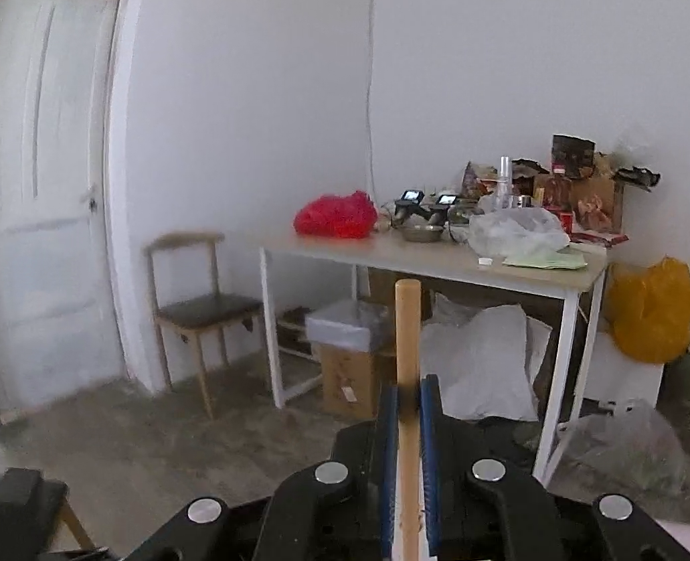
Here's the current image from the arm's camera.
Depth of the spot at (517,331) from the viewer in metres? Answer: 1.5 metres from the camera.
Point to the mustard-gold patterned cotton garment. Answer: No mustard-gold patterned cotton garment in view, so I can't say.
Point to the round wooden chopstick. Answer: (407,359)
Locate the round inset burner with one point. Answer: I'd need a view that shows the round inset burner, and this one doesn't.
